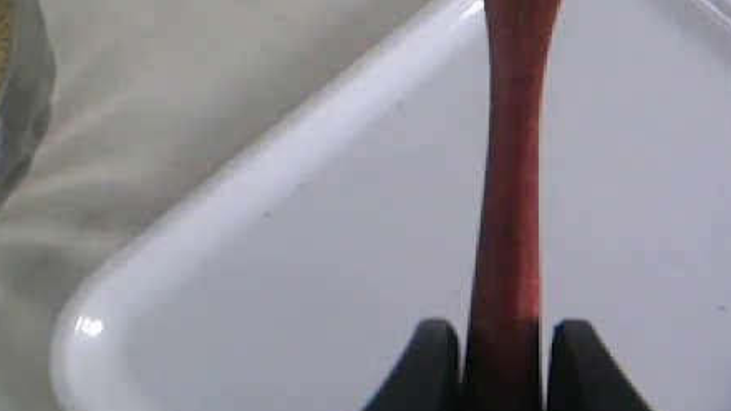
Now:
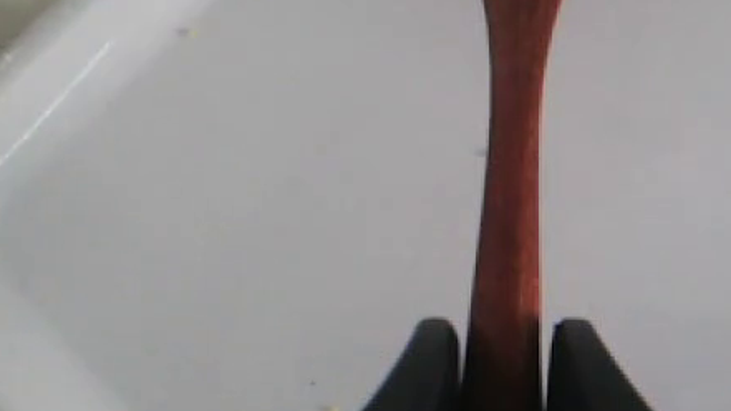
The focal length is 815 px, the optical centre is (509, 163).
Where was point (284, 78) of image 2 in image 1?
[328, 244]
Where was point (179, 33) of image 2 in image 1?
[262, 214]
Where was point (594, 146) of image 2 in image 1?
hidden
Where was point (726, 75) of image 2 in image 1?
[612, 248]
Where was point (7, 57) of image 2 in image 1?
[152, 225]
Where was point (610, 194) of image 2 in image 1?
hidden
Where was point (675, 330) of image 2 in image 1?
out of view
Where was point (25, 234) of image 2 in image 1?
[145, 343]
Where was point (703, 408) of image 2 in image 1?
out of view
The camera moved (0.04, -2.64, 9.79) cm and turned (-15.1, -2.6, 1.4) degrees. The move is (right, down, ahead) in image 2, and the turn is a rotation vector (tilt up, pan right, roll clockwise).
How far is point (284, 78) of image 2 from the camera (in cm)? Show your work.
Same point in image 1: (328, 244)
Lens distortion: small
Without the rotation = (328, 244) rotated by (15.1, 2.6, -1.4) degrees = (365, 32)
Shift in x = 365 - 284 = 81 px
Pixels from centre = 365 - 509 = -144 px
Depth = (focal length * move right - pixels from centre * move ahead) / shift = (815 * 0.04 - (-144) * 9.79) / 81 = (32.6 - (-1409.76)) / 81 = 1442.36 / 81 = 17.8 cm
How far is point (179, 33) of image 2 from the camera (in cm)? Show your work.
Same point in image 1: (262, 214)
Lens distortion: small
Without the rotation = (262, 214) rotated by (15.1, 2.6, -1.4) degrees = (297, 3)
Shift in x = 297 - 179 = 118 px
Pixels from centre = 297 - 509 = -212 px
Depth = (focal length * move right - pixels from centre * move ahead) / shift = (815 * 0.04 - (-212) * 9.79) / 118 = (32.6 - (-2075.48)) / 118 = 2108.08 / 118 = 17.9 cm
